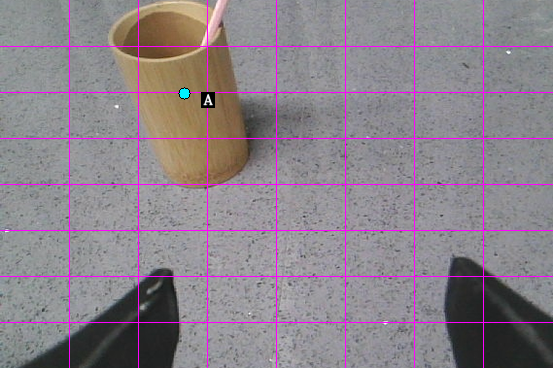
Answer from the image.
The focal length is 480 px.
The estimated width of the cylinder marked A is 7.3 cm.
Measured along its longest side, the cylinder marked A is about 14.9 cm.
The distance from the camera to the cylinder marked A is 33.0 cm.
